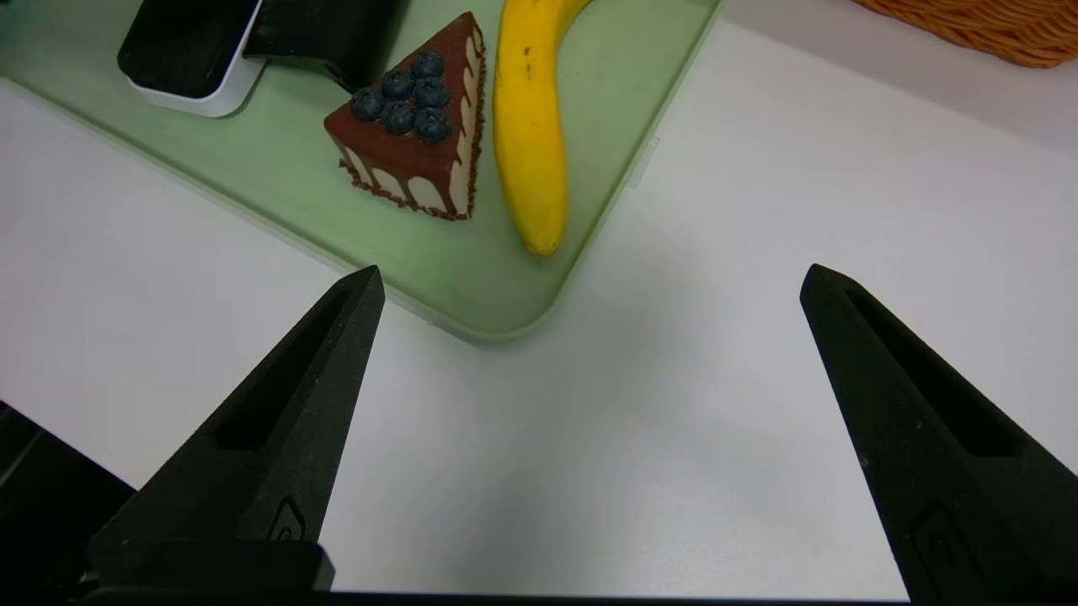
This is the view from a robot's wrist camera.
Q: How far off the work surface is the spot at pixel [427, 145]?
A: approx. 4.7 centimeters
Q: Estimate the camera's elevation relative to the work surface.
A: approx. 26.5 centimeters
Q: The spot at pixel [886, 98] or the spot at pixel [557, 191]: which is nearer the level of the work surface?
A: the spot at pixel [886, 98]
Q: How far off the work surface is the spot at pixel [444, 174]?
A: approx. 4.3 centimeters
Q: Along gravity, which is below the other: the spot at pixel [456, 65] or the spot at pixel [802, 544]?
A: the spot at pixel [802, 544]
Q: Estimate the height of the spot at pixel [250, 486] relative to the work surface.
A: approx. 19.3 centimeters
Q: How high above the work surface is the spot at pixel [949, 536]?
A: approx. 18.8 centimeters
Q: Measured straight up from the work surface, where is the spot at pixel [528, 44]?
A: approx. 4.1 centimeters
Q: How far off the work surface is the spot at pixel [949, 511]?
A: approx. 18.9 centimeters
